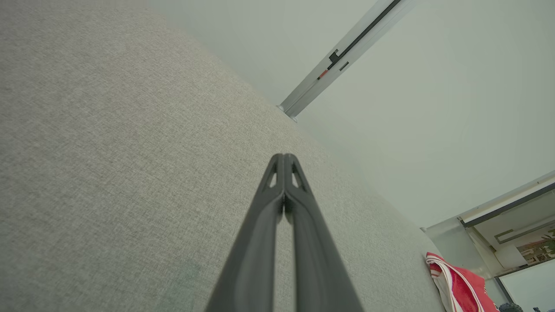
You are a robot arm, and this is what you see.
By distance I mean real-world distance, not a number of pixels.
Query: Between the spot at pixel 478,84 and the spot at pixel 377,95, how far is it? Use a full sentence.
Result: Between the spot at pixel 377,95 and the spot at pixel 478,84, the distance is 31.4 centimeters.
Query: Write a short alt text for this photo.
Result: A closed gripper points across a plain greyish surface, with a pale wall behind it and a red and white cloth-like item at the lower right.
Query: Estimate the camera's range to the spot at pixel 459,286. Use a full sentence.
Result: The distance from the camera to the spot at pixel 459,286 comes out to 39.8 centimeters.
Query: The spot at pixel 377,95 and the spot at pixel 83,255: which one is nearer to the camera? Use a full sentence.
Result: Depth-wise, of the spot at pixel 377,95 and the spot at pixel 83,255, the nearer is the spot at pixel 83,255.
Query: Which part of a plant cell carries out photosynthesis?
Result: The chloroplast
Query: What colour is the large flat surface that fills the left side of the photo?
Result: Greyish beige
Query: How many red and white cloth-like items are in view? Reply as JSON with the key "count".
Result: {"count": 1}
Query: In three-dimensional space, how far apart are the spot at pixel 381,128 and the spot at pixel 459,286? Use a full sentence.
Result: Measured point to point, the spot at pixel 381,128 and the spot at pixel 459,286 are 53.0 centimeters apart.
